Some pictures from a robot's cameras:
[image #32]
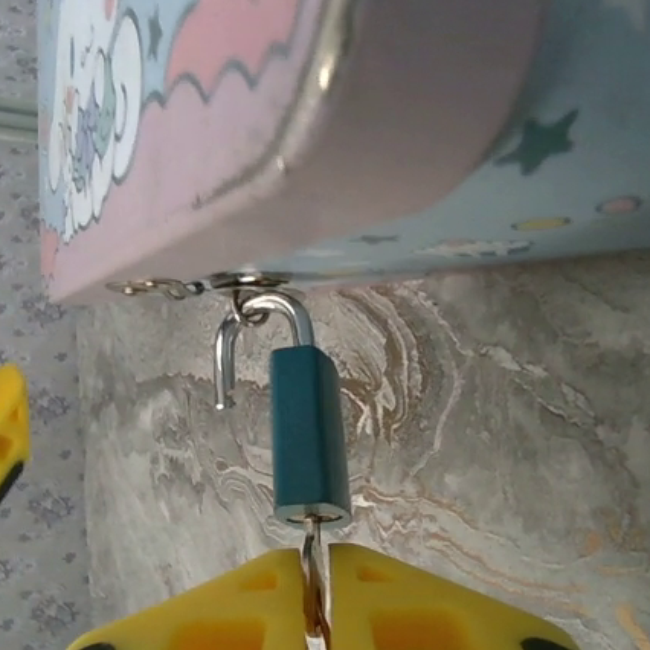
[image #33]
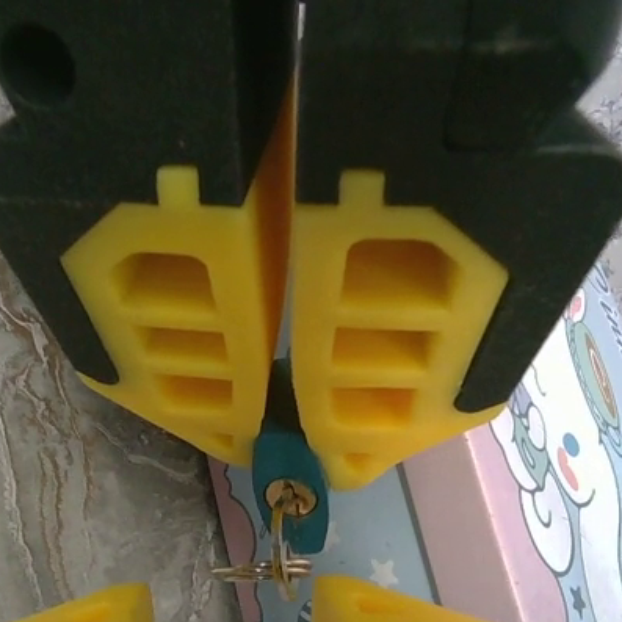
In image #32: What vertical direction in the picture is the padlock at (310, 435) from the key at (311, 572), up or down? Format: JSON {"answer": "up"}
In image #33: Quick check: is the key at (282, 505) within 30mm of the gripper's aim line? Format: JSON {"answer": true}
